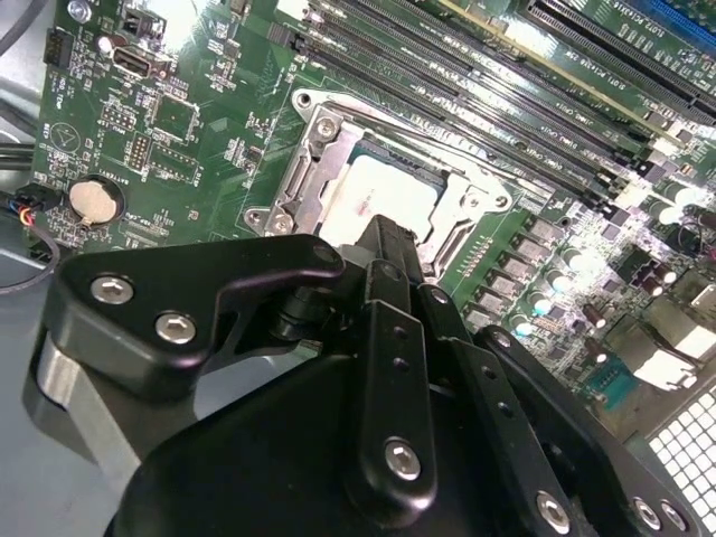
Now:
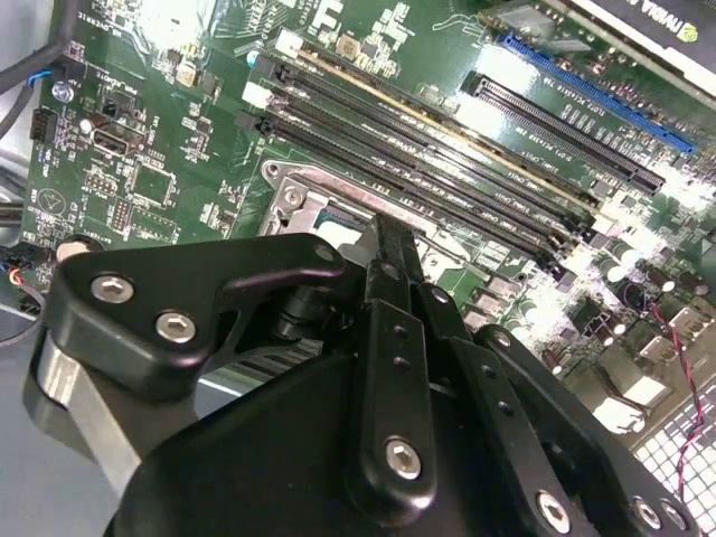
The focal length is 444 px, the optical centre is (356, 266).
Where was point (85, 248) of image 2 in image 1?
[101, 188]
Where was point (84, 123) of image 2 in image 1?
[103, 42]
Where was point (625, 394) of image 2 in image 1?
[677, 346]
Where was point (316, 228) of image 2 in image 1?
[349, 164]
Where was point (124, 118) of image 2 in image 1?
[145, 40]
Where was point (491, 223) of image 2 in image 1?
[536, 160]
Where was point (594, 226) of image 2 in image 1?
[650, 159]
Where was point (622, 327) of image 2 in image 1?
[673, 275]
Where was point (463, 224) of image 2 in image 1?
[507, 160]
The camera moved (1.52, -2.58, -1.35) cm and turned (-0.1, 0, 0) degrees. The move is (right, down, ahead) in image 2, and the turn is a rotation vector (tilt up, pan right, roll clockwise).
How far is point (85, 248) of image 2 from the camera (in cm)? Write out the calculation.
In image 1: (101, 188)
Lens distortion: small
Corrected for the turn = (101, 188) rotated by (0.1, 0, 0) degrees = (101, 187)
Disparity in y = 187 − 248 = -61 px
Pixels from centre = 187 − 266 = -79 px
Depth = (focal length × move down − pixels from centre × move ahead) ÷ disparity = (444 × (-2.58) − (-79) × (-1.35)) ÷ (-61) = (-1145.52 − 106.65) ÷ (-61) = -1252.17 ÷ (-61) = 20.5 cm
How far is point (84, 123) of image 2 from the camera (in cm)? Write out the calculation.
In image 1: (103, 42)
Lens distortion: small
Corrected for the turn = (103, 42) rotated by (0.1, 0, 0) degrees = (103, 41)
Disparity in y = 41 − 123 = -82 px
Pixels from centre = 41 − 266 = -225 px
Depth = (focal length × move down − pixels from centre × move ahead) ÷ disparity = (444 × (-2.58) − (-225) × (-1.35)) ÷ (-82) = (-1145.52 − 303.75) ÷ (-82) = -1449.27 ÷ (-82) = 17.7 cm
